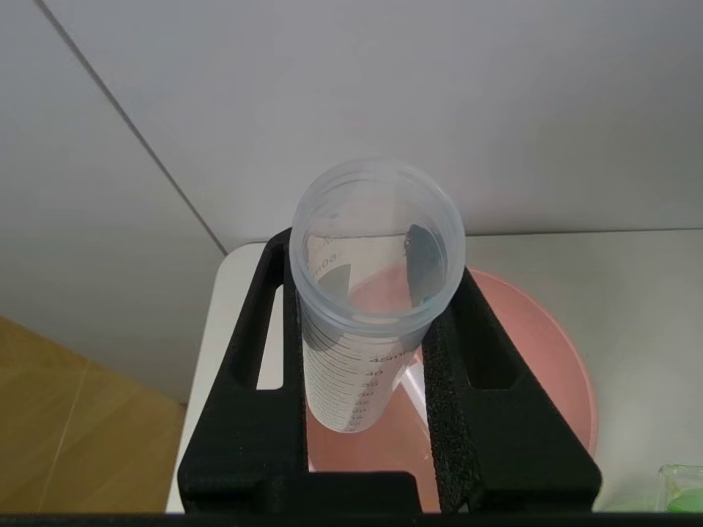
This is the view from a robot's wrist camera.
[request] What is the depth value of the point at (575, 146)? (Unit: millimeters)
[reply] Approximately 276 millimeters
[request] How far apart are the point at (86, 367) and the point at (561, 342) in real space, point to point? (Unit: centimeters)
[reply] Approximately 132.0 centimeters
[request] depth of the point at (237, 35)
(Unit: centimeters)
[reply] Approximately 21.6 centimeters
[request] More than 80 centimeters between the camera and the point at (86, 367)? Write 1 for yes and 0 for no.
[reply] 1
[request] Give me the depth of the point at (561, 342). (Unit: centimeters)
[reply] Approximately 24.8 centimeters
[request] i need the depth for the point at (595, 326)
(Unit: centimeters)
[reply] Approximately 32.7 centimeters
